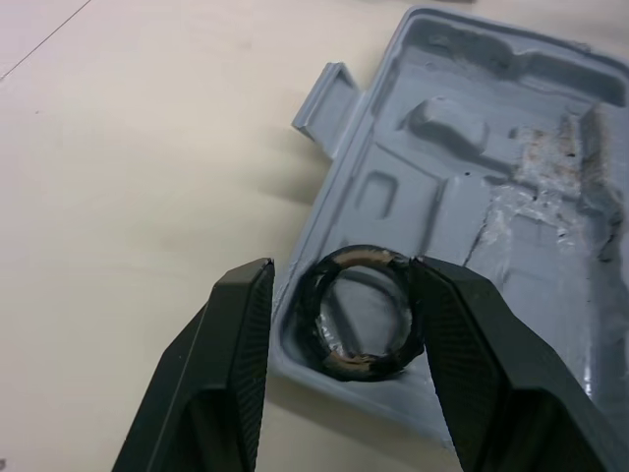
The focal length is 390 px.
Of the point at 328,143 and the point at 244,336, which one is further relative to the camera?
the point at 328,143

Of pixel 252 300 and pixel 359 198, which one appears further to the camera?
pixel 359 198

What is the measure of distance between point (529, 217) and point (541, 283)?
2.9 cm

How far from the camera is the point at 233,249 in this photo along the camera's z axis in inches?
6.17

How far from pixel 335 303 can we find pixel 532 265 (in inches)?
3.10

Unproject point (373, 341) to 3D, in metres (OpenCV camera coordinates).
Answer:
(0.021, 0.034, 0.127)

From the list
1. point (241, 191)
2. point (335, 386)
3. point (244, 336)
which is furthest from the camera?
point (241, 191)

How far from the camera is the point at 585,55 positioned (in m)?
0.188

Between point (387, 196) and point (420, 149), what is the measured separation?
2.9 cm

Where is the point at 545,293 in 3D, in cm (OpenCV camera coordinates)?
(8.7, 2.1, 14.1)

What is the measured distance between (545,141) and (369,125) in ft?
0.278

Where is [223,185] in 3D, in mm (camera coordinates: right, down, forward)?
(-39, -23, 171)

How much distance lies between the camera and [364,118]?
0.162 m

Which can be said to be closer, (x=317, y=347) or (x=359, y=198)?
(x=317, y=347)

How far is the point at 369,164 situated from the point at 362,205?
20 mm

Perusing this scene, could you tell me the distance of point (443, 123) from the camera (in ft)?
0.544

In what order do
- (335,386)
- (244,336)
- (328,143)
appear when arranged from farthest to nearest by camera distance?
1. (328,143)
2. (335,386)
3. (244,336)

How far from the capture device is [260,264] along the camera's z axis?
0.090 m

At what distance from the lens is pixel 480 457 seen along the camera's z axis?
0.064m

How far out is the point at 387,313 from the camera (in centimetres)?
13.1

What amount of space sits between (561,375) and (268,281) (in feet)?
0.196

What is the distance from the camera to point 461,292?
7.1 cm

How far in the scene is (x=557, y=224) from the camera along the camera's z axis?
15.5 centimetres
